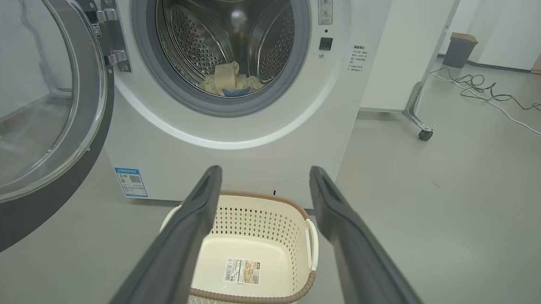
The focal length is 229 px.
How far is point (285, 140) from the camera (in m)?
0.527
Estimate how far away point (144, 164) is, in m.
0.579
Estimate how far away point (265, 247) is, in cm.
57.1
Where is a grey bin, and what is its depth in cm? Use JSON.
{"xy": [461, 50], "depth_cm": 264.5}
